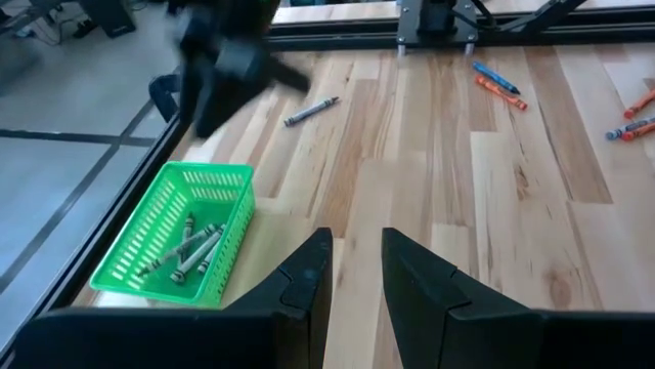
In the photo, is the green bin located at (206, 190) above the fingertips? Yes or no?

Yes.

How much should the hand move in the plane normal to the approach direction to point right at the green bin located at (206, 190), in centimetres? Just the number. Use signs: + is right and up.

[-15.8, -8.2]

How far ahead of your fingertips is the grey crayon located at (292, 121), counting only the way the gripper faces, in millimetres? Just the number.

385

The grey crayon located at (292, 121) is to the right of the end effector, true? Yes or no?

No.

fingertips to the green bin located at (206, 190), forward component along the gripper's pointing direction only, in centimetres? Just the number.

27.2

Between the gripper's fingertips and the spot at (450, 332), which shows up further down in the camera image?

The spot at (450, 332).

